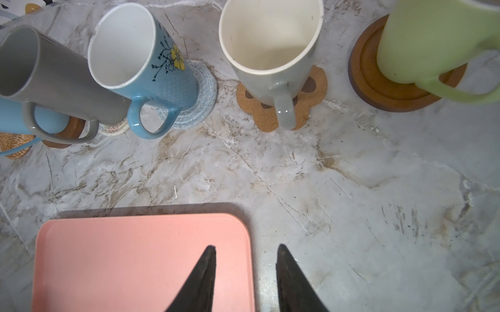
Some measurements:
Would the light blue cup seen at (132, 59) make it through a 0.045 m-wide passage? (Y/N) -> N
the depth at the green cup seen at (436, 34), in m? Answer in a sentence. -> From the viewpoint of this photo, the green cup seen at (436, 34) is 0.125 m away.
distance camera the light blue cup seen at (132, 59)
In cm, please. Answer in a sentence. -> The light blue cup seen at (132, 59) is at a depth of 20.7 cm.
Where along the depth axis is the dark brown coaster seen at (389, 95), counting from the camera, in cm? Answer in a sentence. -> Looking through the camera, the dark brown coaster seen at (389, 95) is about 19.7 cm away.
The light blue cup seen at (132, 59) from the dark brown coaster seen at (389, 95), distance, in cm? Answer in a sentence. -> The distance of the light blue cup seen at (132, 59) from the dark brown coaster seen at (389, 95) is about 29.8 cm.
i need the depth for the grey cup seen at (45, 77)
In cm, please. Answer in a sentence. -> The grey cup seen at (45, 77) appears at a camera distance of 19.0 cm.
